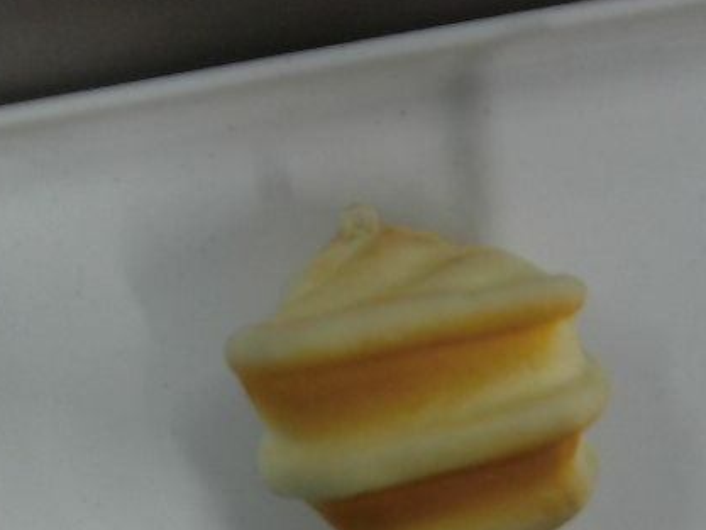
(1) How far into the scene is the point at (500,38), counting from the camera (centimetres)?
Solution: 13.7 cm
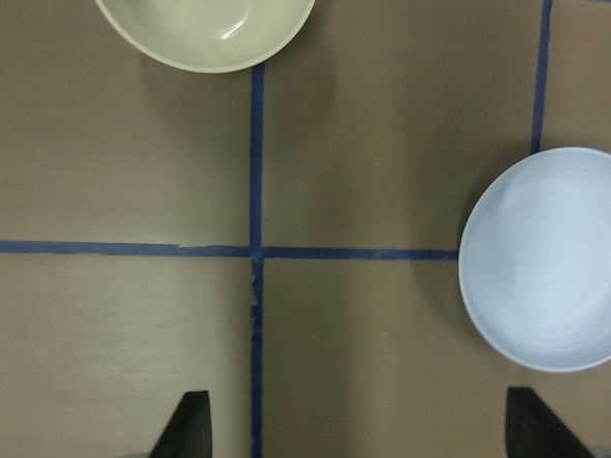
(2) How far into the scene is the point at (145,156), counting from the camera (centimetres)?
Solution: 39.1 cm
